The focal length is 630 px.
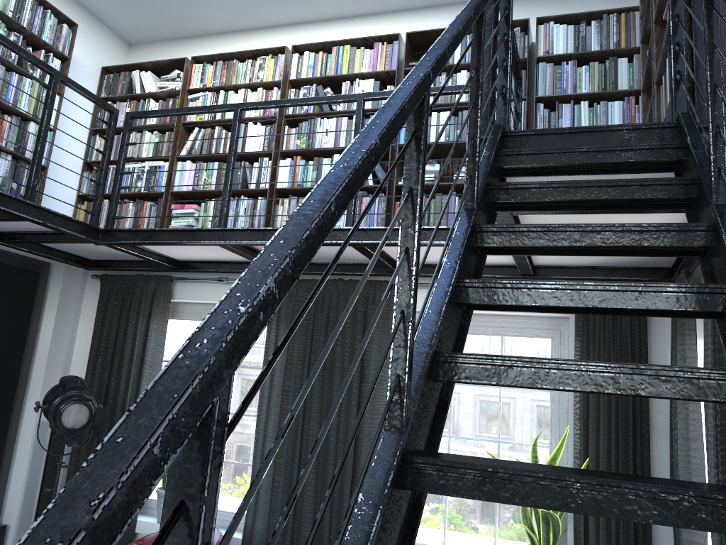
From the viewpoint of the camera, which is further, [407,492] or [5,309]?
[5,309]

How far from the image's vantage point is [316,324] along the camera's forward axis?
4.38 m

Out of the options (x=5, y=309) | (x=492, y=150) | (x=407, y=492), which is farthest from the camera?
(x=5, y=309)

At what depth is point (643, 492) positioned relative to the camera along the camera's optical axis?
858mm

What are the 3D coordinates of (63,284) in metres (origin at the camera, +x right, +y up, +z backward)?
(-2.39, -0.30, -5.01)

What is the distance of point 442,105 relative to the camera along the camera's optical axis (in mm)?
4270

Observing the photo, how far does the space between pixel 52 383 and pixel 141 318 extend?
0.88 meters

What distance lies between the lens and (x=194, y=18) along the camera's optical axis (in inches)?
205

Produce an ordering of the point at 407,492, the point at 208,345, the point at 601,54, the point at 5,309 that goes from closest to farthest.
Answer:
the point at 208,345, the point at 407,492, the point at 601,54, the point at 5,309

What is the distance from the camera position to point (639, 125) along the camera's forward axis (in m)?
1.98

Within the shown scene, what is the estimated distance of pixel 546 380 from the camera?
1.11 metres

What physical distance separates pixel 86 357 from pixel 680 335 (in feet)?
14.1

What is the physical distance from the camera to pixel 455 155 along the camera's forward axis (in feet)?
14.3

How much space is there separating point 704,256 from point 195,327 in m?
4.11

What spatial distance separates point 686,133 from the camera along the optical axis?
177 cm

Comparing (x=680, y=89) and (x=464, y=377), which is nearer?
(x=464, y=377)

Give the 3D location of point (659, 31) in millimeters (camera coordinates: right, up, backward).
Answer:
(1272, 926, -2700)

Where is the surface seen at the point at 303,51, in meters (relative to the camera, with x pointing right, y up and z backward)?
(-0.46, 1.51, -4.84)

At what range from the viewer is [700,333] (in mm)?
3372

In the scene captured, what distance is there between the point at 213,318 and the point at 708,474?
2.45 meters

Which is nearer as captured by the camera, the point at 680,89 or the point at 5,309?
the point at 680,89

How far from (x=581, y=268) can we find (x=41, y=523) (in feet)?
12.8

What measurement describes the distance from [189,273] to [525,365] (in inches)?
163
